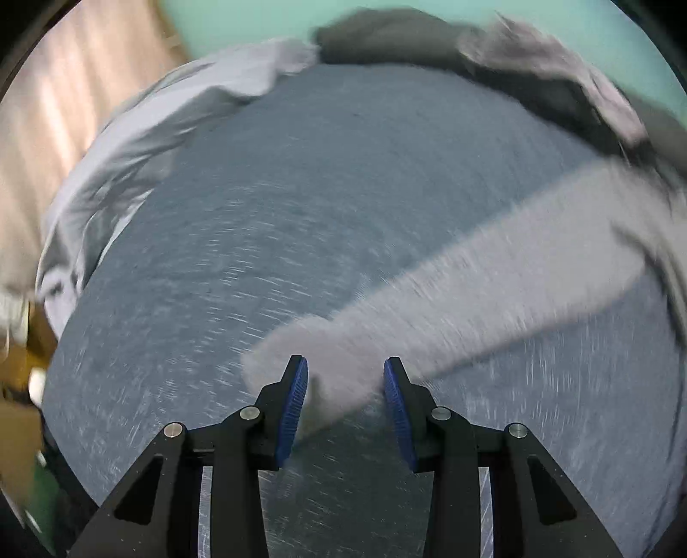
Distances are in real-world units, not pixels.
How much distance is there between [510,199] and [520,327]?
0.135 meters

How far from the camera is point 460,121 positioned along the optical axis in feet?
0.993

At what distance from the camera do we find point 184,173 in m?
0.302

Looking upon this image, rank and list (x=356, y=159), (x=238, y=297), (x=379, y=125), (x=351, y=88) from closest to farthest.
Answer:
1. (x=238, y=297)
2. (x=356, y=159)
3. (x=379, y=125)
4. (x=351, y=88)

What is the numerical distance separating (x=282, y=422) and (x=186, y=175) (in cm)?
36.2

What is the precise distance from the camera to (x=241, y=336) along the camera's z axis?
0.172 m

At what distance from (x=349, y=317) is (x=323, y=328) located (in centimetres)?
1.8

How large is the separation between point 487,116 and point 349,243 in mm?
368

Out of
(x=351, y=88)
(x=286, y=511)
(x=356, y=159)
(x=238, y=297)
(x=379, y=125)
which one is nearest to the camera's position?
(x=286, y=511)

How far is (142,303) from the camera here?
0.203 m

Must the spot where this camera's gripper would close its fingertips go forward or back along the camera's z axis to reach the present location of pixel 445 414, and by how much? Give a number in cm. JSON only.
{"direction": "back", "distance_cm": 5.4}

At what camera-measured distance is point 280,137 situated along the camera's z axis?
0.313 m

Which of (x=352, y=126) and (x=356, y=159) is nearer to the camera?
(x=356, y=159)

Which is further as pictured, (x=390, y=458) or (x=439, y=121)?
(x=439, y=121)

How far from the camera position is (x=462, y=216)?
20.3 cm

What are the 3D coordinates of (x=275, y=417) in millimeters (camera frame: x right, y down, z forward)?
(-23, 43, 79)

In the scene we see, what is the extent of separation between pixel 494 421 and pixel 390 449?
6.5cm

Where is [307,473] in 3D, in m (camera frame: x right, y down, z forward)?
(-0.021, 0.106, 0.123)

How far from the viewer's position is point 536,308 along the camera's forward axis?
15.0 cm

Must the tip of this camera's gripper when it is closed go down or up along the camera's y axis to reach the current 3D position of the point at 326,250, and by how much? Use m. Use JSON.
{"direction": "up", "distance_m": 0.065}

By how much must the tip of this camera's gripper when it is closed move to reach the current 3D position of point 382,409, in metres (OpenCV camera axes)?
(0.022, 0.034, 0.007)

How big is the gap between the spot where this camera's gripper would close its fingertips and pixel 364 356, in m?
0.028

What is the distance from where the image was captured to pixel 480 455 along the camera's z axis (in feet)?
0.205

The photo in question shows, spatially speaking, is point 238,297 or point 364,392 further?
point 238,297

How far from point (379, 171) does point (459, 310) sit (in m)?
0.166

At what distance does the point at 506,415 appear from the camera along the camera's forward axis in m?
0.124

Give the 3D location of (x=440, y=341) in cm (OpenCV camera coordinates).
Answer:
(5.9, 3.2, 15.2)
